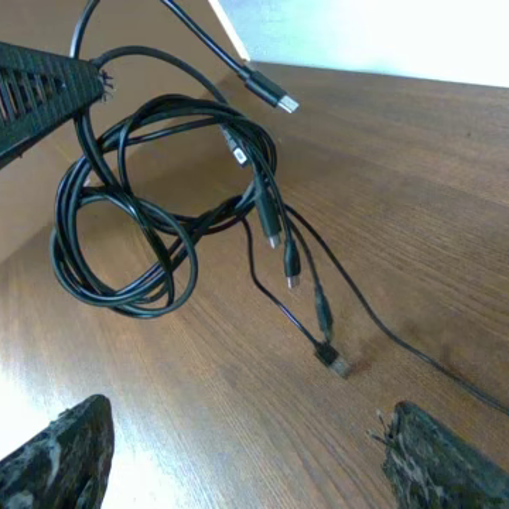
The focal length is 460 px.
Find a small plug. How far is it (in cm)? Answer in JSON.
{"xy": [335, 362], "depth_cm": 36.9}
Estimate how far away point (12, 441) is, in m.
0.51
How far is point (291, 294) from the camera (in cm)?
44.5
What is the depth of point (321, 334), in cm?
39.6
